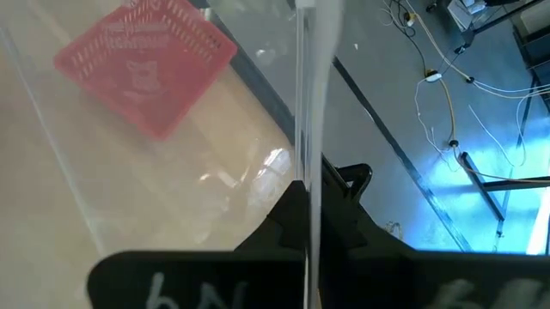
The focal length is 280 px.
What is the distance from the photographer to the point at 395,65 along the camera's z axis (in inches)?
87.59

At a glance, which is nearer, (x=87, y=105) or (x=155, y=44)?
(x=87, y=105)

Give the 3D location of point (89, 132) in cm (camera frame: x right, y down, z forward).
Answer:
(-19.8, -2.3, 29.9)

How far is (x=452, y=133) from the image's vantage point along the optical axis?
2.504 metres

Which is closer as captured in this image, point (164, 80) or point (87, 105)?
point (87, 105)

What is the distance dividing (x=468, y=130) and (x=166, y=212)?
3.097 m

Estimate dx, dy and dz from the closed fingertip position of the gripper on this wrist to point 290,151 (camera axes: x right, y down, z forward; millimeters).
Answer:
(14, -23, 330)

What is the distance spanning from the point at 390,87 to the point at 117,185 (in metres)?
2.176

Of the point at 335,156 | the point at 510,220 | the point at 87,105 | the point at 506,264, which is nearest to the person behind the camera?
the point at 506,264

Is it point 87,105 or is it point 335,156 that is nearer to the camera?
point 87,105

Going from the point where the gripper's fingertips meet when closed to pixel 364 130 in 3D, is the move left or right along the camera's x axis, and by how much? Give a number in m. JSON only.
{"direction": "right", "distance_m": 0.599}

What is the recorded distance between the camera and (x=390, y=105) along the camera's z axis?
6.867 feet

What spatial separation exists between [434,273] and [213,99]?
37.3 centimetres

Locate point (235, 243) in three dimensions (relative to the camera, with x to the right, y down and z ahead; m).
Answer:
(-0.050, 0.116, 0.367)

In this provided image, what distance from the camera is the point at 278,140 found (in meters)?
0.430

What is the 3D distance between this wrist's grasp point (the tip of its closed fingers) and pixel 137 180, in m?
0.265

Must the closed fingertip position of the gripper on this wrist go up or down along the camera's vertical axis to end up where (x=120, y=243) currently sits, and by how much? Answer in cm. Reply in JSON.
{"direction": "down", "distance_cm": 7.7}

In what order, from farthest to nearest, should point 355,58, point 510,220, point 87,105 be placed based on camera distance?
point 510,220 → point 355,58 → point 87,105

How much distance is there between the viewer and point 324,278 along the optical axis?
77mm

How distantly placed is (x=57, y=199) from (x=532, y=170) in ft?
14.287

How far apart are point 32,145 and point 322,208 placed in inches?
12.33

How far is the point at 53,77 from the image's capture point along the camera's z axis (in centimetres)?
29.0

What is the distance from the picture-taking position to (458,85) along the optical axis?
2724mm

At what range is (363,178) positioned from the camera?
0.471 m

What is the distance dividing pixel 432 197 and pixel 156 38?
2.346 m

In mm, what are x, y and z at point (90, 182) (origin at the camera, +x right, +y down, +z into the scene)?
(-192, 30, 292)

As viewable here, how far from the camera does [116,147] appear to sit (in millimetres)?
311
